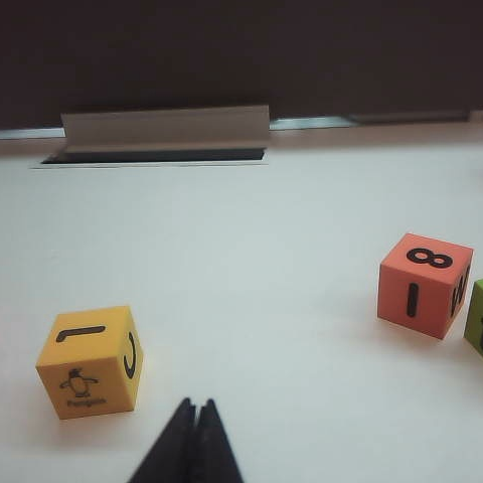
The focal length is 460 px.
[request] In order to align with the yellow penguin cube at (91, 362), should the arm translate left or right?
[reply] Left.
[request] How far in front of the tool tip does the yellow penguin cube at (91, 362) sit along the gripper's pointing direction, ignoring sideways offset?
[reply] 13.7 cm.
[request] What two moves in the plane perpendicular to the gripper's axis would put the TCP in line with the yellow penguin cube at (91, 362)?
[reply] 8.7 cm to the left / 13.0 cm down.
